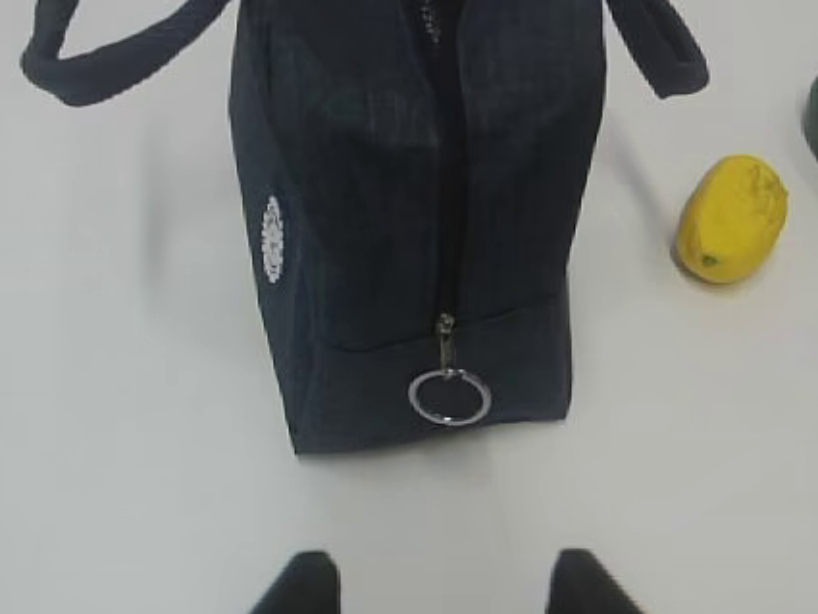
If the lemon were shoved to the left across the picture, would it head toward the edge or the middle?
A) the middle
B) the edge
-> A)
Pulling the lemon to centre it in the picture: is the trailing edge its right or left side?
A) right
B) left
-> A)
